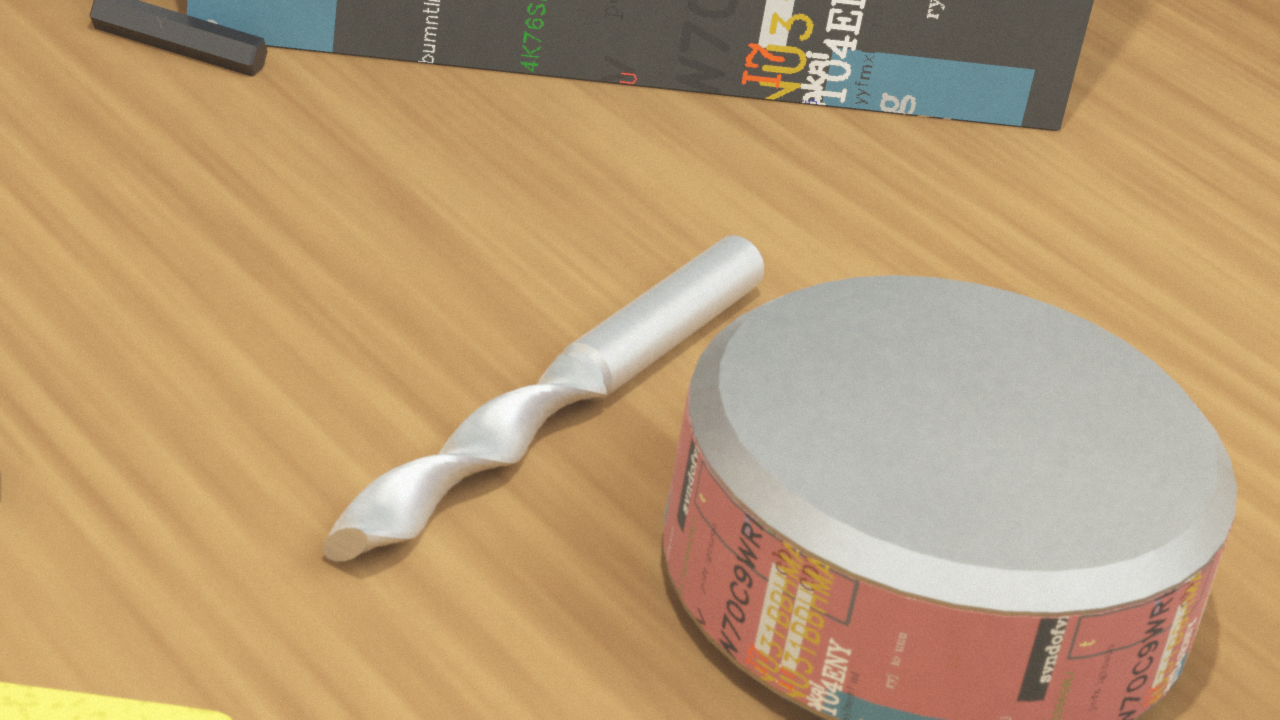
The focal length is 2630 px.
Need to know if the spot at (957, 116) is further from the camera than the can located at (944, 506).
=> yes
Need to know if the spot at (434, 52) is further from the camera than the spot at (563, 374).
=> yes
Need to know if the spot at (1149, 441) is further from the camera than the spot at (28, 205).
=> no
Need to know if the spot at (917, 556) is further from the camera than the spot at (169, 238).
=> no
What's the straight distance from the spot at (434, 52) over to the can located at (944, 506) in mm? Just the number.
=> 202
